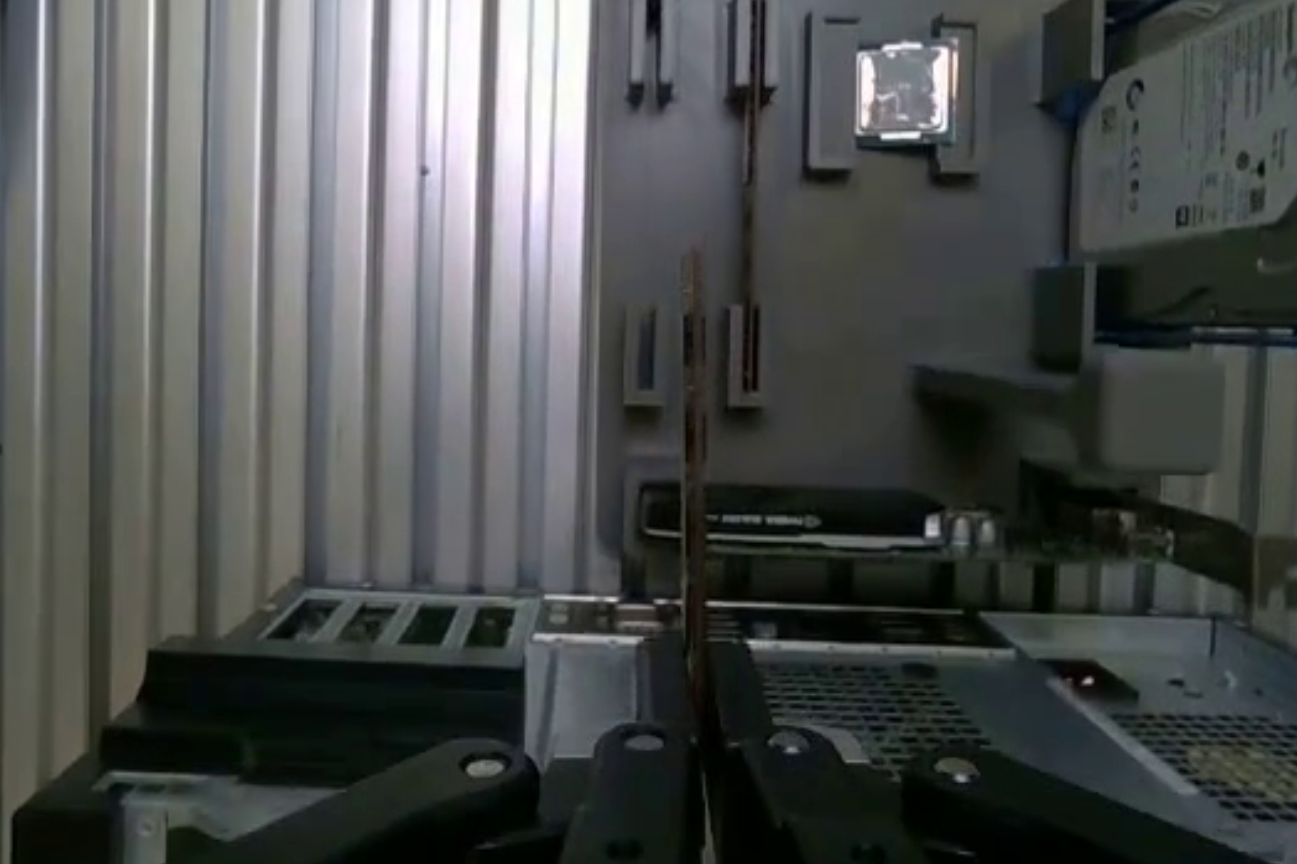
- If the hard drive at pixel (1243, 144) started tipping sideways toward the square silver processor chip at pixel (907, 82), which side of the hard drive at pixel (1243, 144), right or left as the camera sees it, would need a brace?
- left
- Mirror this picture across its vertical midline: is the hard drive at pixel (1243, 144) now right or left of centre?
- left
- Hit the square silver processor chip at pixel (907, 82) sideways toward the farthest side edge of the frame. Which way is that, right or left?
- left
